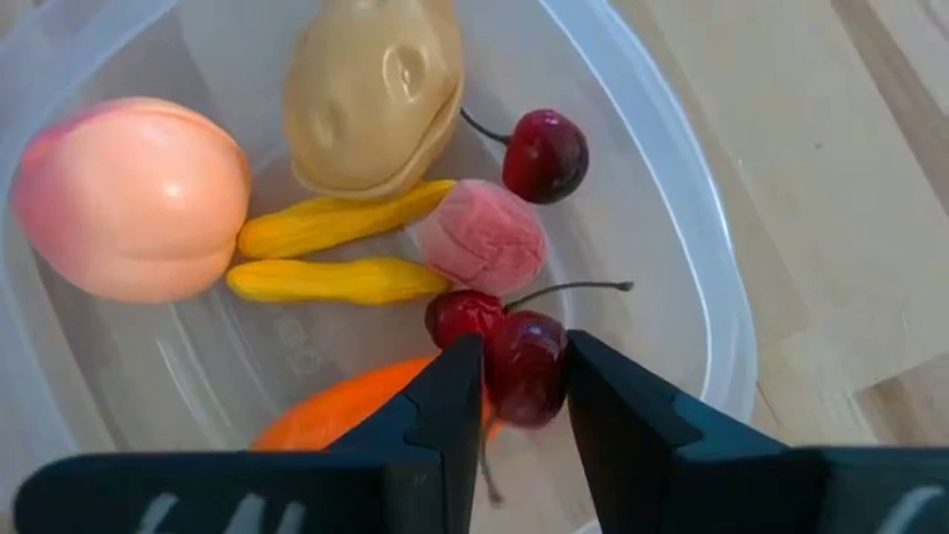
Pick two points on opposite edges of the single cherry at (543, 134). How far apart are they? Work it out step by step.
Actual span ≈ 1.9 cm
Opposite edges: (502, 160), (568, 119)
Span in pixels = sqrt((568 - 502)^2 + (160 - 119)^2) = 78 px
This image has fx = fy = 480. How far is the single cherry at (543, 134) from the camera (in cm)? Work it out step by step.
Distance from the camera = focal length * actual span / span in pixels = 480 * 1.9 / 78 = 11.7 cm
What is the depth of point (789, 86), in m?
0.13
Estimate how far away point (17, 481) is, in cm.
15.4
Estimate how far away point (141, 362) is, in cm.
14.3
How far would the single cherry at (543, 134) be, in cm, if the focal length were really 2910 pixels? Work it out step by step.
Distance from the camera = focal length * actual span / span in pixels = 2910 * 1.9 / 78 = 70.9 cm
